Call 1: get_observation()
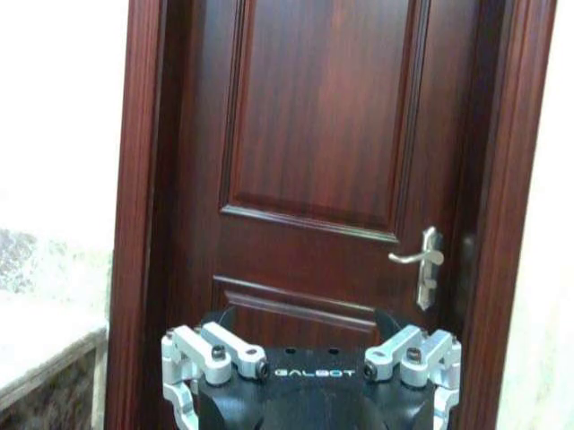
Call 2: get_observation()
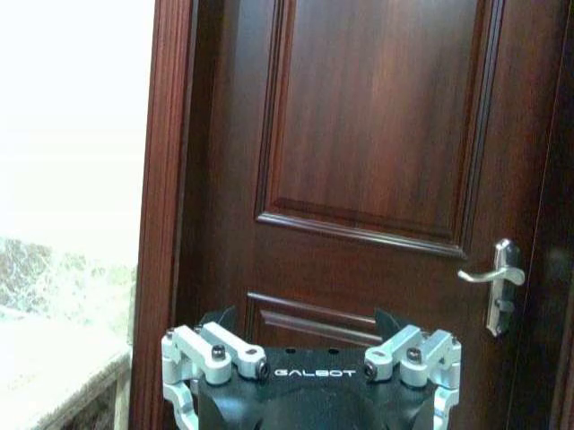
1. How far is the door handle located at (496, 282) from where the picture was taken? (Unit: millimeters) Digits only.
556
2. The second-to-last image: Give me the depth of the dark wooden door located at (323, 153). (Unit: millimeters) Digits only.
686
